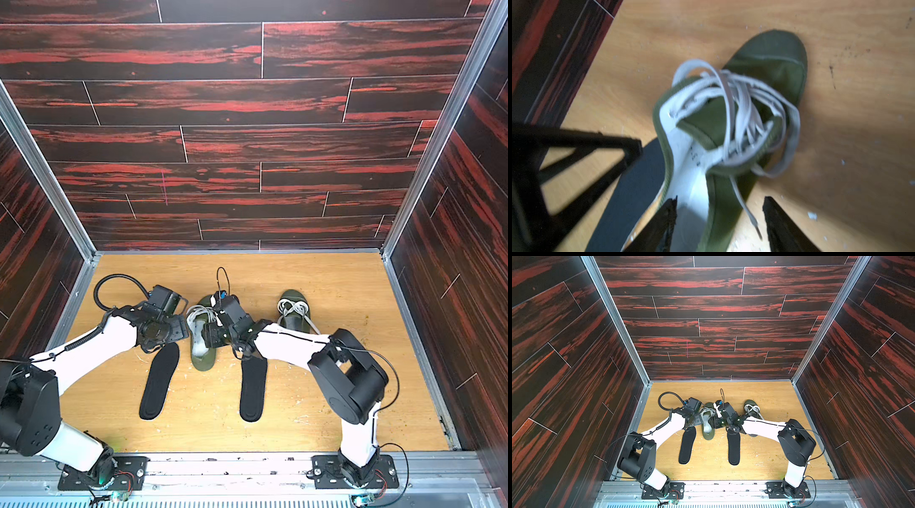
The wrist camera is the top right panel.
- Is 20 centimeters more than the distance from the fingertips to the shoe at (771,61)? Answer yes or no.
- yes
